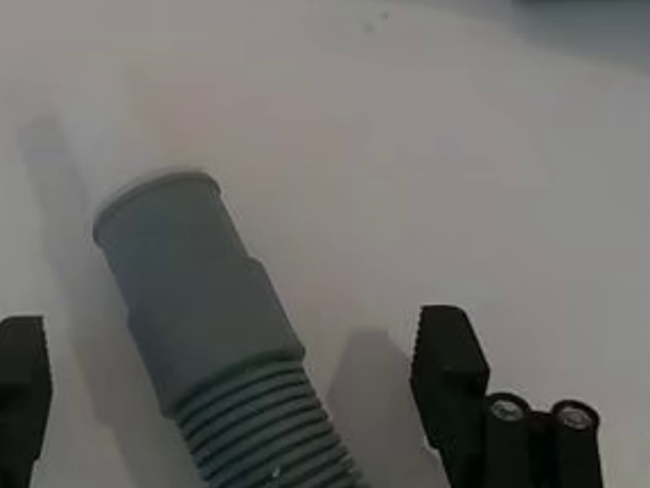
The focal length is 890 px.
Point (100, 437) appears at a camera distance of 6.4 in.
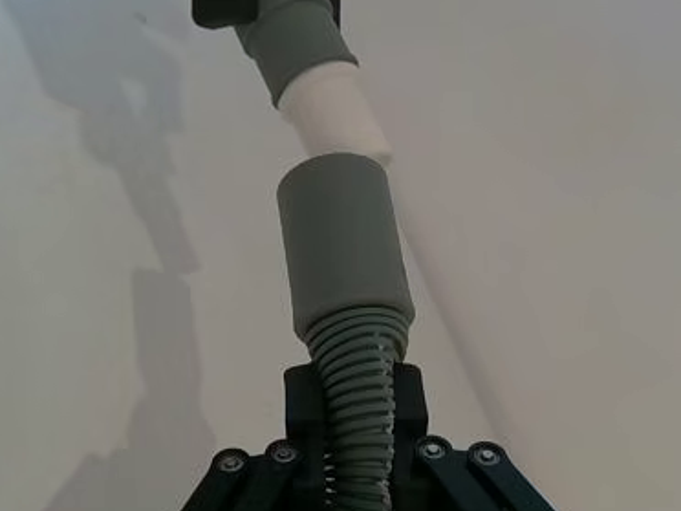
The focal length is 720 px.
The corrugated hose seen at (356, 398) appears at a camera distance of 6.3 in.
